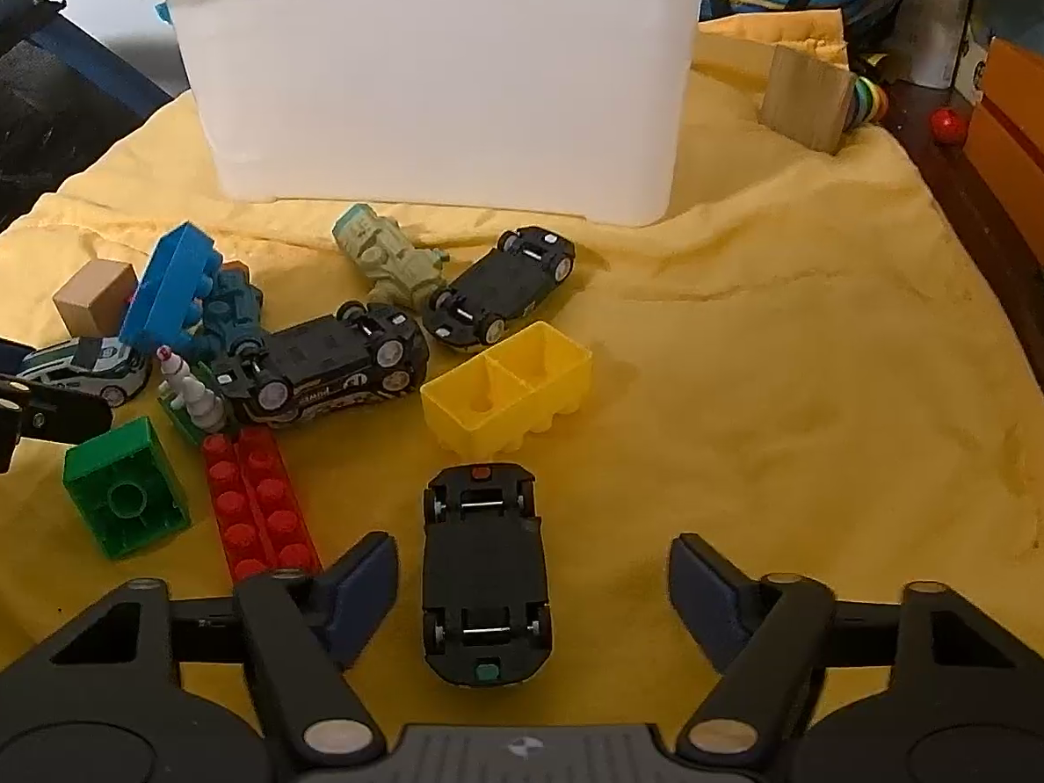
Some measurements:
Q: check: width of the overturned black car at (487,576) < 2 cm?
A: no
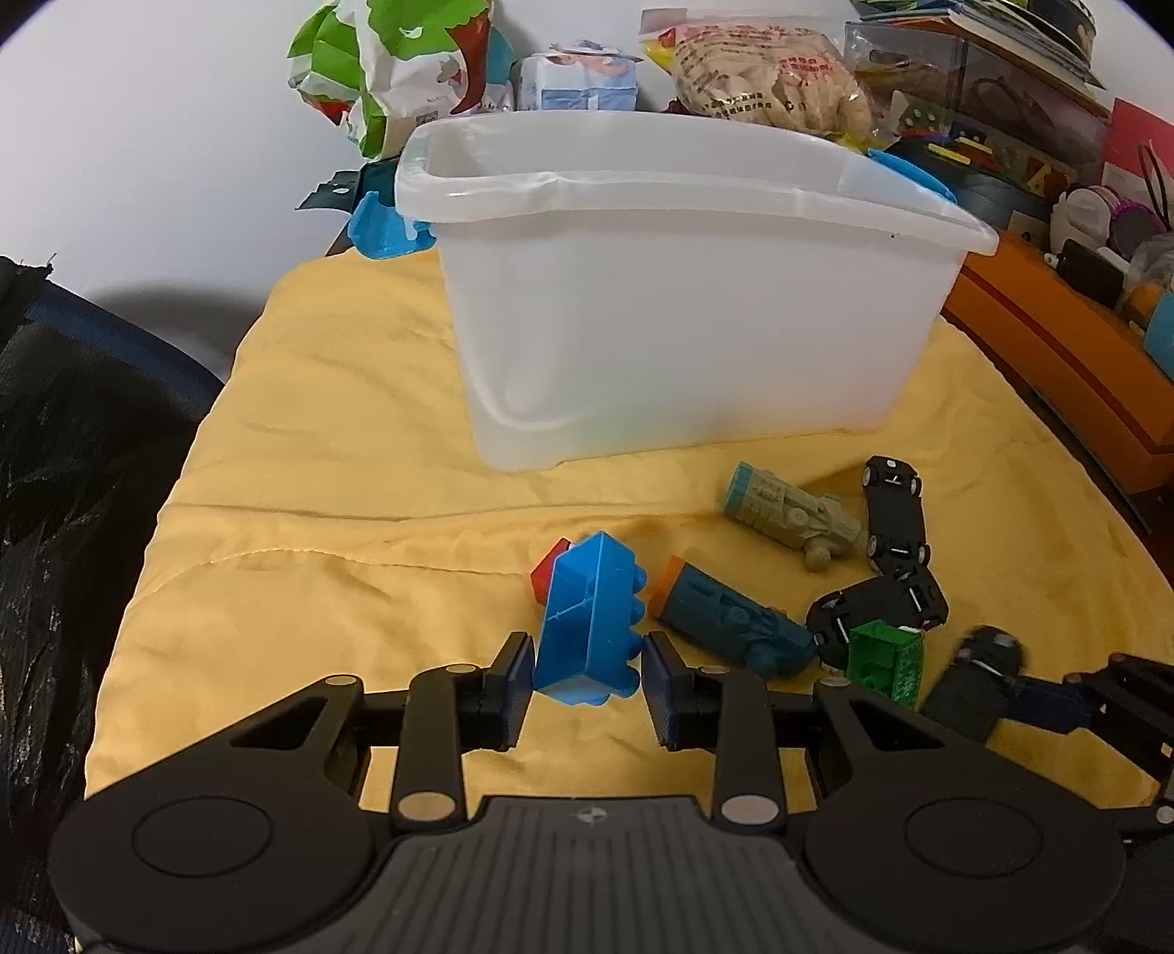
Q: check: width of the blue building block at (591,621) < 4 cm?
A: yes
